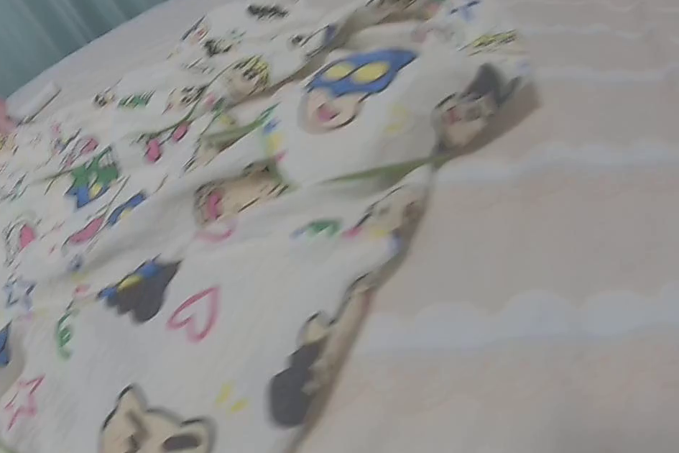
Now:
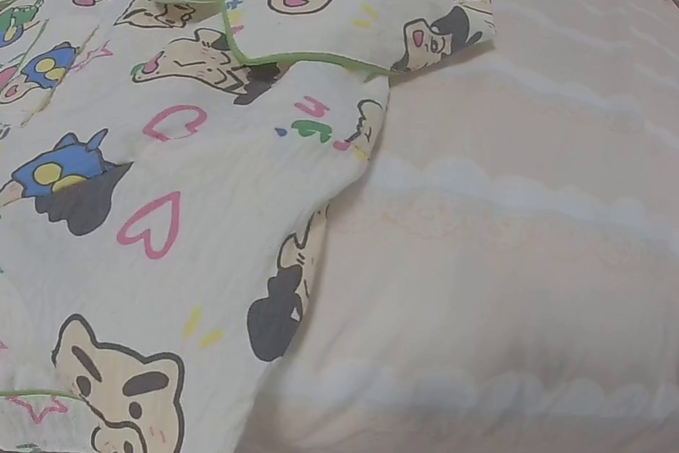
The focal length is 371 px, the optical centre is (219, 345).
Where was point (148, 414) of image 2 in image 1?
moved
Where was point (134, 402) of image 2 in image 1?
moved
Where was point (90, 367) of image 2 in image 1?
moved
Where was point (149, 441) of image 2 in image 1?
moved
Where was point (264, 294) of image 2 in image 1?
moved
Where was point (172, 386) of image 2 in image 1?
moved
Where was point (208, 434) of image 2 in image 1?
moved
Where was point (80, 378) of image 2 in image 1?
moved
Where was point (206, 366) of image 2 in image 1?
moved
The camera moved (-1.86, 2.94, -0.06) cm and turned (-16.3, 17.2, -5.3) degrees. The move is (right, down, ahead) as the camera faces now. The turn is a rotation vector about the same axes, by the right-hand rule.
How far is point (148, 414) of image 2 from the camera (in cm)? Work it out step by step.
In image 1: it moved, so can't triangulate
Depth ≈ 10.3 cm
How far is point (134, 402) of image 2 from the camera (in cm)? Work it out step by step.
In image 1: it moved, so can't triangulate
Depth ≈ 10.4 cm
